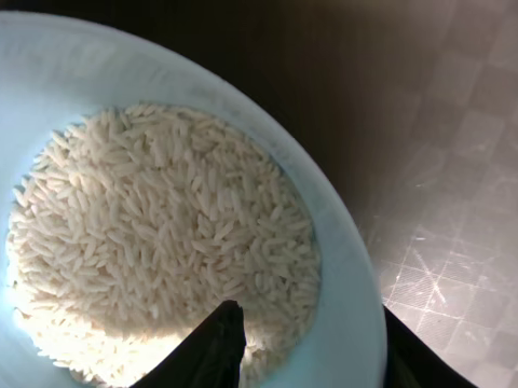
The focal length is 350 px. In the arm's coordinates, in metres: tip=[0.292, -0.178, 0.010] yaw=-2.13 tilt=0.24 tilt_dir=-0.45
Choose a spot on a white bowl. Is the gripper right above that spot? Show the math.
White bowl: pixel (43, 68)
Where the gripper would land: (294, 308)
Error right in the picture ≈ -0.059 m
Error up in the picture ≈ 0.064 m
Picture right, in the arm's axes = (cos(yaw), sin(yaw)) = (cos(-2.13), sin(-2.13)) = (-0.531, -0.848)
Picture up, in the arm's axes = (-sin(yaw), cos(yaw)) = (0.848, -0.531)
Move = error right × picture right + error up × picture up = -0.059 × (-0.531, -0.848) + 0.064 × (0.848, -0.531) = (0.086, 0.016) m
Goal = tip + move = (0.292, -0.178) + (0.086, 0.016) = (0.378, -0.162) m
Distance to move = √(0.086² + 0.016²) = 0.087 m
Lined up (within 0.02 m)? 0.087 ≥ 0.02, so no
